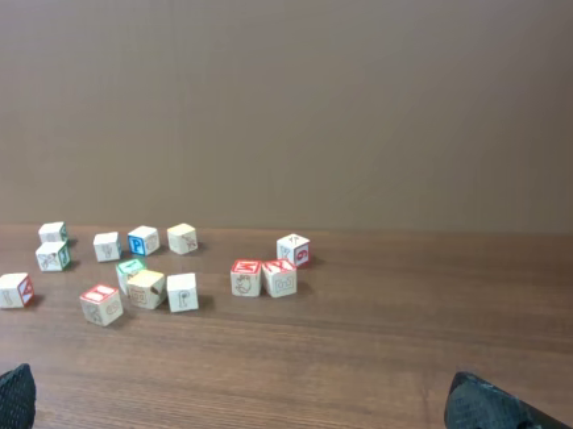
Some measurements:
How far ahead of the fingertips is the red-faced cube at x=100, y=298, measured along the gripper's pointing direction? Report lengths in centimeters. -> 30.1 centimetres.
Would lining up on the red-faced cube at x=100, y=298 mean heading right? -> no
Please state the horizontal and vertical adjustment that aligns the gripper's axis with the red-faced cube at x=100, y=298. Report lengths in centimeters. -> Left by 14.7 centimetres; down by 17.0 centimetres.
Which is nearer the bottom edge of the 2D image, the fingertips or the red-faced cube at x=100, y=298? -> The fingertips.
